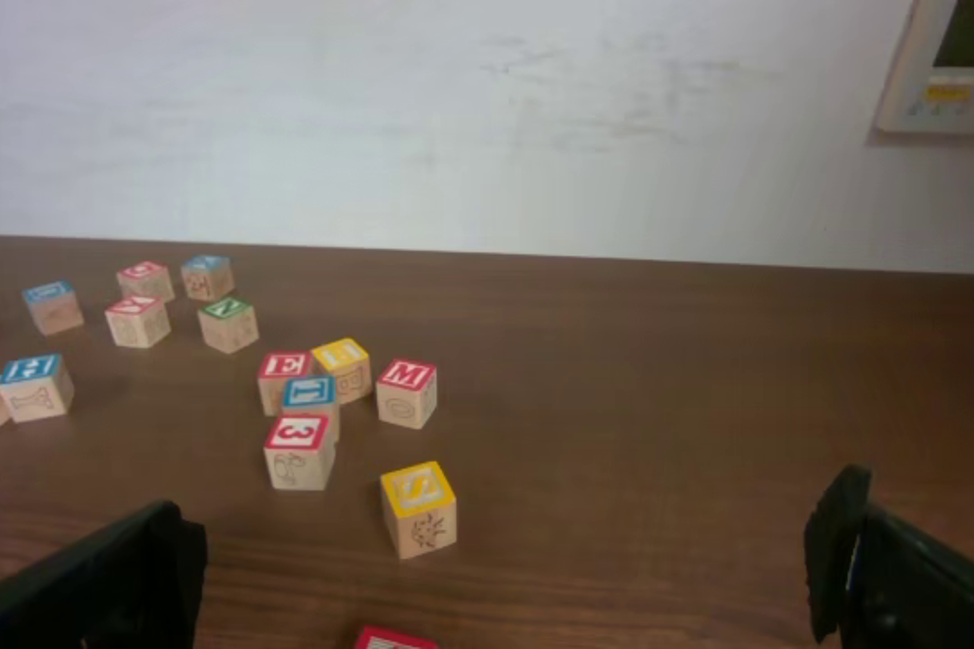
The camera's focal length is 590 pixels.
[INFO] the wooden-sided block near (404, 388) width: 37 mm
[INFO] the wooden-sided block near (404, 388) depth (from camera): 365 mm
